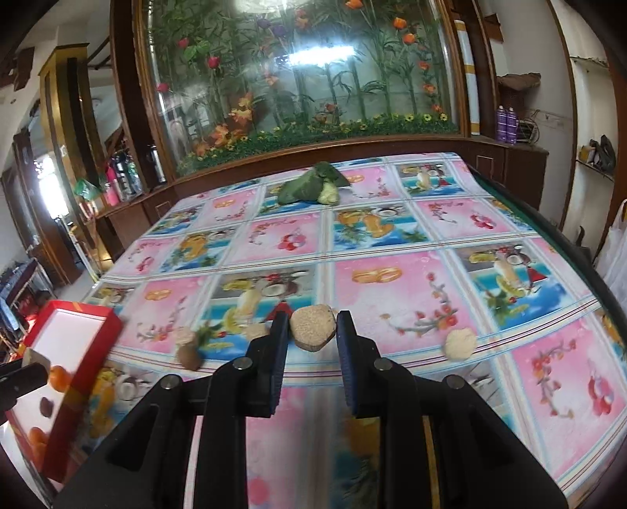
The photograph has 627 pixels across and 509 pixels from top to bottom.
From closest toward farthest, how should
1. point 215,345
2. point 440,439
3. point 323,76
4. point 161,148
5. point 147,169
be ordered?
point 440,439 < point 215,345 < point 323,76 < point 161,148 < point 147,169

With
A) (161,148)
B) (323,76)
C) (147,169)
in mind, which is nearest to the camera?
(323,76)

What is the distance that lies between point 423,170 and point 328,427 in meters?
0.494

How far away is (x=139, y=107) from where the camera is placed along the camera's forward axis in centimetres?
110.3

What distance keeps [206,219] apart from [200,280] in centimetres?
23.3

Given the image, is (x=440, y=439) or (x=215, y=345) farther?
(x=215, y=345)

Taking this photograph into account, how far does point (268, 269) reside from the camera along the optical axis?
0.290m

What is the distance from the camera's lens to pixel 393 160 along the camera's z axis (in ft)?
1.604

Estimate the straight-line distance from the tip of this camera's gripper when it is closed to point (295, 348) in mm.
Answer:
73

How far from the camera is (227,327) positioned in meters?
0.222

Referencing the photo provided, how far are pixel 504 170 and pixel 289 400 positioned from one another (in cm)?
146.9

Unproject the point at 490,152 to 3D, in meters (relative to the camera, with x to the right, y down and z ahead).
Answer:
(0.986, -0.583, 0.950)

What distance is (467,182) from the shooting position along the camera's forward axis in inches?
16.26

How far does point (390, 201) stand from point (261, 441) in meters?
0.387

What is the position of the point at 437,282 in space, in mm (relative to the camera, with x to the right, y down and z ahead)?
(128, 24, 219)

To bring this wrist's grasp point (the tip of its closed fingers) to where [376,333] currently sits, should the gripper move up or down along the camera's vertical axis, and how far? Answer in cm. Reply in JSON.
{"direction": "down", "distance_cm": 2.5}

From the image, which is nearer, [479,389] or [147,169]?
[479,389]

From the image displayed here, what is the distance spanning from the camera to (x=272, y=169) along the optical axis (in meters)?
1.214

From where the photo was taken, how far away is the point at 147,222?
1280 millimetres

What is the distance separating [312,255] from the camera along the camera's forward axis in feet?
0.980

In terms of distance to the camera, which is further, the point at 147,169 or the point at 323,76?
the point at 147,169

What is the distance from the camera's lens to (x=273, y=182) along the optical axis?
1.752 ft

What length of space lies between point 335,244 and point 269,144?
3.698 feet

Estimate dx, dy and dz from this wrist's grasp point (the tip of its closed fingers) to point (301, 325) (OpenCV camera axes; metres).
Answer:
(-0.005, -0.004, -0.013)

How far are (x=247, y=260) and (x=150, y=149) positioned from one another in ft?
5.070

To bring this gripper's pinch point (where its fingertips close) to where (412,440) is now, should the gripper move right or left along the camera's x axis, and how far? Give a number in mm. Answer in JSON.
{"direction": "right", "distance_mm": 24}

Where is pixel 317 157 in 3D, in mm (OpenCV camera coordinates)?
(34, -518, 1164)
